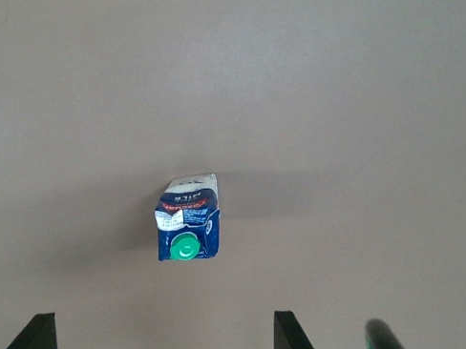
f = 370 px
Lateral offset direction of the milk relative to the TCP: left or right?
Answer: Right.
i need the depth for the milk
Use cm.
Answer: 42.0 cm.
